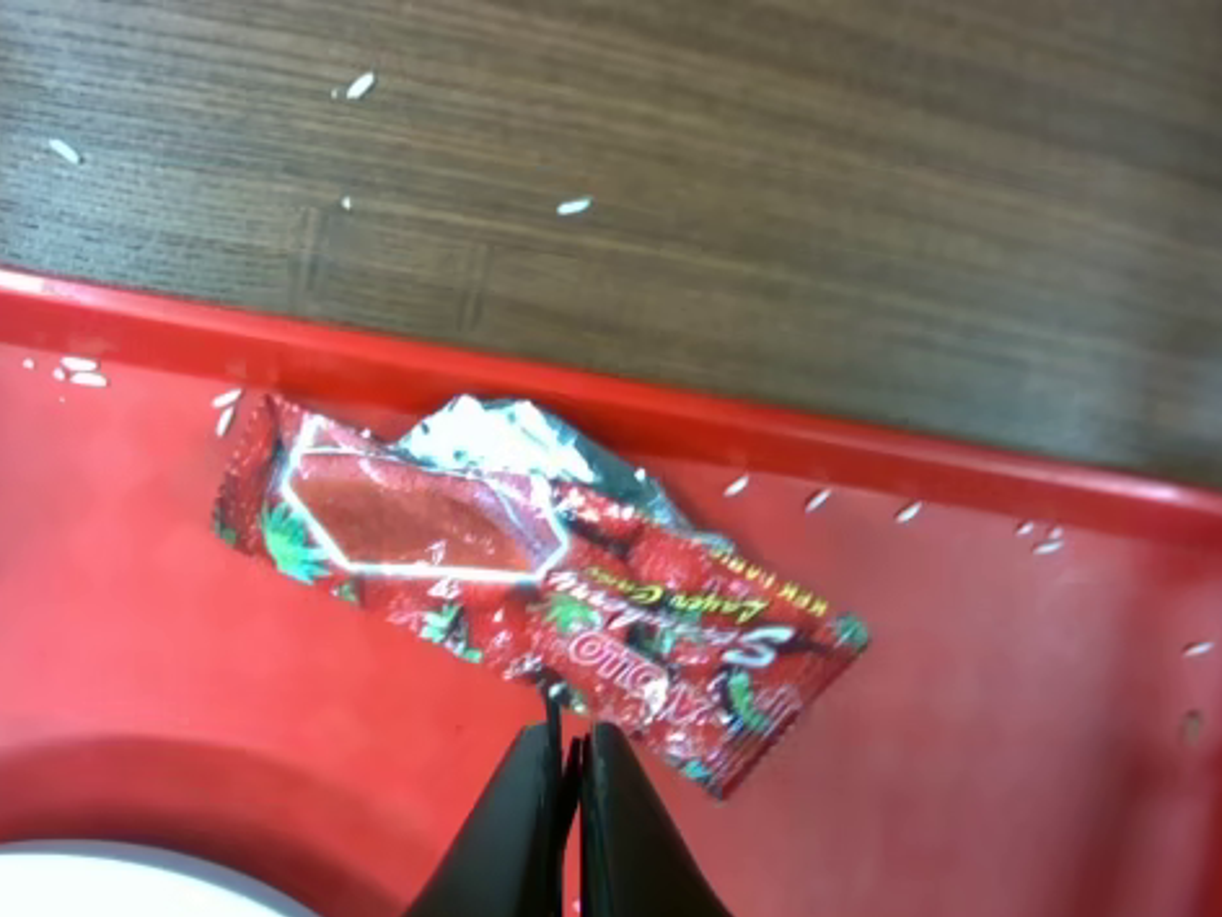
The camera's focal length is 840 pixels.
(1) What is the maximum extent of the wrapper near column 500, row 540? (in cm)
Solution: 14.4cm
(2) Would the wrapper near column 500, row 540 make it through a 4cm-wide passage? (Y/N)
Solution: N
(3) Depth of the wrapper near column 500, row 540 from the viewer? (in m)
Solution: 0.174m
